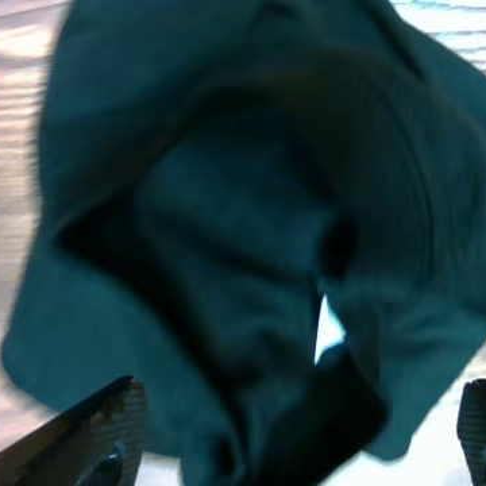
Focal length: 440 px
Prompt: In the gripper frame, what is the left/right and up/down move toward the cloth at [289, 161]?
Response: 0.007 m left, 0.021 m up

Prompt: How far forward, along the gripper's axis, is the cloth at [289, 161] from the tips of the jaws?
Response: 0.127 m

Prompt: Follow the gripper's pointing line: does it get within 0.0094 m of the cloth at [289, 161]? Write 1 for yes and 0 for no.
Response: 0

